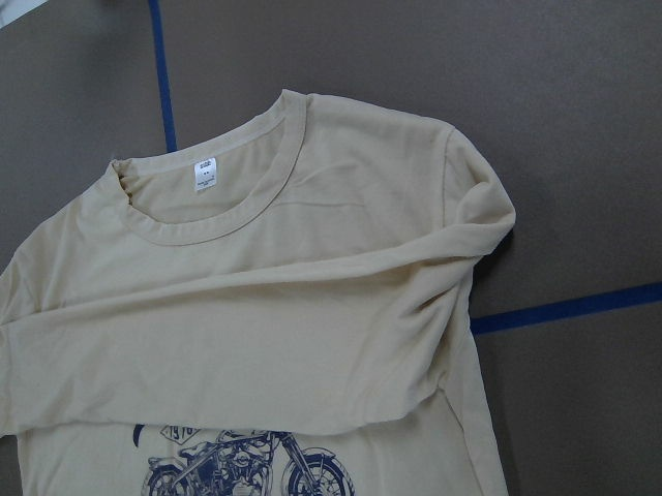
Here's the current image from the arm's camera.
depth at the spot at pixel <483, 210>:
280 millimeters
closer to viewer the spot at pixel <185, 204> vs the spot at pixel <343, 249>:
the spot at pixel <343, 249>
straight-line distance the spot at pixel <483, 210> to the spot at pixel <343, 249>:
99 millimeters
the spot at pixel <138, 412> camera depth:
374 millimeters
